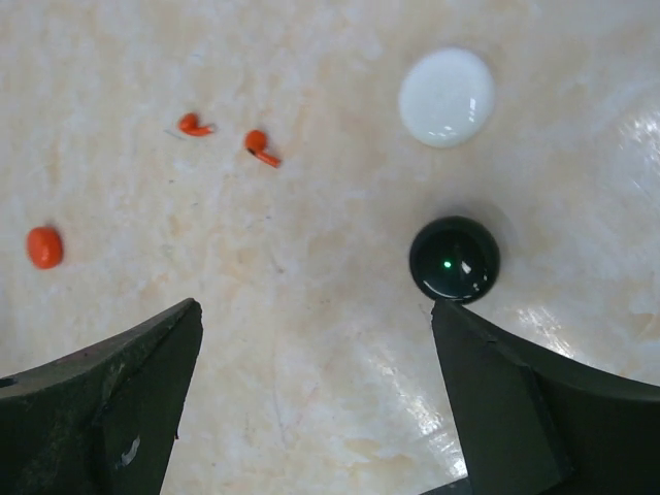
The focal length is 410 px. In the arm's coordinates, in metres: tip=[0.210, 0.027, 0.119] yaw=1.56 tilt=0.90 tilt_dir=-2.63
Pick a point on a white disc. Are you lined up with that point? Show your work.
White disc: pixel (448, 96)
Where the gripper would land if lowered straight down: (410, 269)
Error right in the image ≈ 0.019 m
Error up in the image ≈ 0.091 m
Image right, in the arm's axes = (cos(yaw), sin(yaw)) = (cos(1.56), sin(1.56)) = (0.011, 1.000)
Image up, in the arm's axes = (-sin(yaw), cos(yaw)) = (-1.000, 0.011)
Move = error right × image right + error up × image up = 0.019 × (0.011, 1.000) + 0.091 × (-1.000, 0.011) = (-0.091, 0.020) m
Goal = tip + move = (0.210, 0.027) + (-0.091, 0.020) = (0.119, 0.047) m
Length of the move = √((-0.091)² + 0.020²) = 0.093 m
Lined up (within 0.02 m)? 0.093 ≥ 0.02, so no
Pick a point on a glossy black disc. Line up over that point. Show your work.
Glossy black disc: pixel (455, 259)
Where the gripper would land if lowered straight down: (410, 269)
Error right in the image ≈ 0.026 m
Error up in the image ≈ 0.008 m
Image right, in the arm's axes = (cos(yaw), sin(yaw)) = (cos(1.56), sin(1.56)) = (0.011, 1.000)
Image up, in the arm's axes = (-sin(yaw), cos(yaw)) = (-1.000, 0.011)
Move = error right × image right + error up × image up = 0.026 × (0.011, 1.000) + 0.008 × (-1.000, 0.011) = (-0.008, 0.026) m
Goal = tip + move = (0.210, 0.027) + (-0.008, 0.026) = (0.202, 0.053) m
Length of the move = √((-0.008)² + 0.026²) = 0.027 m
Lined up already (within 0.02 m)? 0.027 ≥ 0.02, so no
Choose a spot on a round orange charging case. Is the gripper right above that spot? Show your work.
Round orange charging case: pixel (44, 248)
Where the gripper would land if lowered straight down: (410, 269)
Error right in the image ≈ -0.420 m
Error up in the image ≈ -0.017 m, ignoring height (the point only appears above the landing spot because of the viewpoint)
Image right, in the arm's axes = (cos(yaw), sin(yaw)) = (cos(1.56), sin(1.56)) = (0.011, 1.000)
Image up, in the arm's axes = (-sin(yaw), cos(yaw)) = (-1.000, 0.011)
Move = error right × image right + error up × image up = -0.420 × (0.011, 1.000) + (-0.017) × (-1.000, 0.011) = (0.012, -0.420) m
Goal = tip + move = (0.210, 0.027) + (0.012, -0.420) = (0.222, -0.393) m
Length of the move = √(0.012² + (-0.420)²) = 0.420 m
Lined up (within 0.02 m)? 0.420 ≥ 0.02, so no
